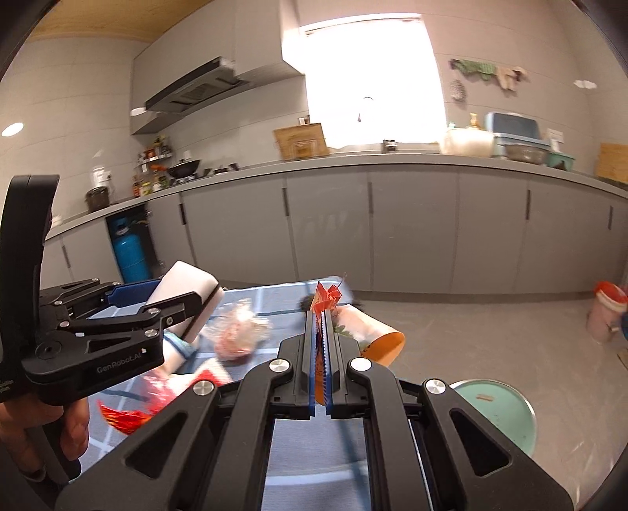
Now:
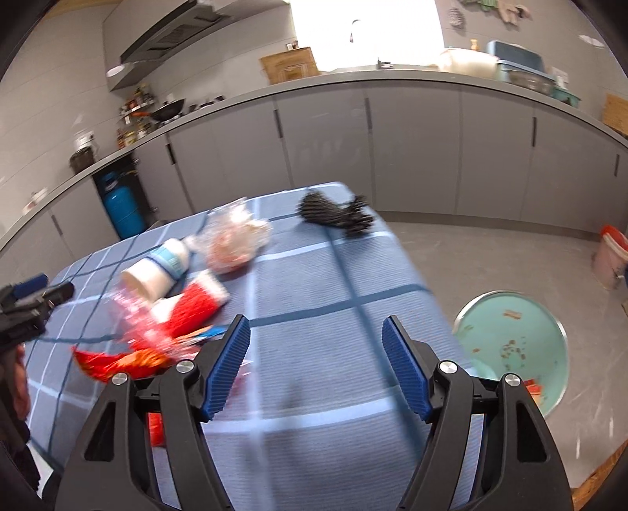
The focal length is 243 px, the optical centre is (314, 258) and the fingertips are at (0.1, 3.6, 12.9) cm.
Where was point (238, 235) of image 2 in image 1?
[243, 331]
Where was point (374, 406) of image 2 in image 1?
[339, 475]
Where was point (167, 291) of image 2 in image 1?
[179, 367]
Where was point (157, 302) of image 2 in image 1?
[171, 376]
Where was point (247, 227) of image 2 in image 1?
[250, 324]
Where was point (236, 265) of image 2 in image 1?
[240, 356]
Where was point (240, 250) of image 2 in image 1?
[243, 343]
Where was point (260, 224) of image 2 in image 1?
[262, 322]
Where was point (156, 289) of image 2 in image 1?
[171, 365]
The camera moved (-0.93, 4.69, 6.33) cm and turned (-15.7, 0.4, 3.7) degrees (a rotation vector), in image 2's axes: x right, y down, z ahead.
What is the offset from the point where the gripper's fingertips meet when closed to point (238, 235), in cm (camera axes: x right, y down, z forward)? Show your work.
Same point in image 1: (243, 331)
Lens distortion: too large to triangulate
Depth by eye ≈ 27.8 cm
Right of the camera ≈ -9.0 cm
Down from the camera ≈ -2.8 cm
Offset = (right, down, depth) - fingertips = (-9.0, -2.8, 27.8) - (0.1, 3.6, 12.9) = (-9.1, -6.4, 14.9) cm
If I closed now, would that point be between the fingertips? no
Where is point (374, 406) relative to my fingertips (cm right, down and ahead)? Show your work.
Same point in image 1: (339, 475)
Lens distortion: too large to triangulate
Depth by eye ≈ 14.3 cm
Right of the camera ≈ 4.2 cm
Down from the camera ≈ 10.3 cm
Offset = (right, down, depth) - fingertips = (4.2, 10.3, 14.3) - (0.1, 3.6, 12.9) = (4.1, 6.7, 1.4) cm
If I closed now, would that point be between the fingertips? no
